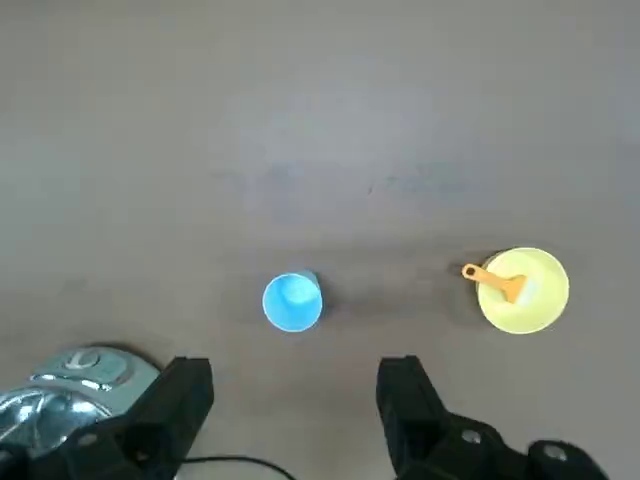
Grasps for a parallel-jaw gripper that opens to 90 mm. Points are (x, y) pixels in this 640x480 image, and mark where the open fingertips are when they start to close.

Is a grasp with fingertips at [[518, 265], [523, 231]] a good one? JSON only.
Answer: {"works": true}

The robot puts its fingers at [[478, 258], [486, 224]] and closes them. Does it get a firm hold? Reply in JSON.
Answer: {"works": false, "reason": "finger_hits_object"}

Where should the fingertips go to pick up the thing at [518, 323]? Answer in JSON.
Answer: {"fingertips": [[482, 320], [516, 267]]}

